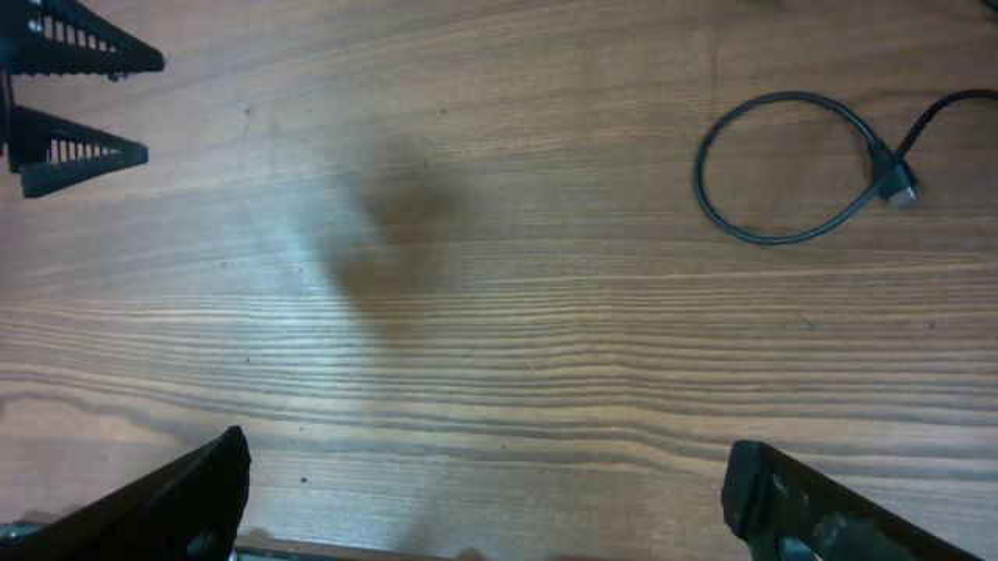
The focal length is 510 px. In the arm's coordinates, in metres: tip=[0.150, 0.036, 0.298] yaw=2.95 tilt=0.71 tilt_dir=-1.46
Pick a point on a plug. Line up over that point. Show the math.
Plug: pixel (898, 186)
Spot straight below the gripper: (597, 418)
Error right in the image ≈ 0.220 m
Error up in the image ≈ 0.162 m
Image right, in the arm's axes = (cos(yaw), sin(yaw)) = (cos(2.95), sin(2.95)) = (-0.982, 0.190)
Image up, in the arm's axes = (-sin(yaw), cos(yaw)) = (-0.190, -0.982)
Move = error right × image right + error up × image up = 0.220 × (-0.982, 0.190) + 0.162 × (-0.190, -0.982) = (-0.247, -0.117) m
Goal = tip + move = (0.150, 0.036) + (-0.247, -0.117) = (-0.097, -0.081) m
Length of the move = √((-0.247)² + (-0.117)²) = 0.273 m
Lined up already (within 0.02 m)? 0.273 ≥ 0.02, so no
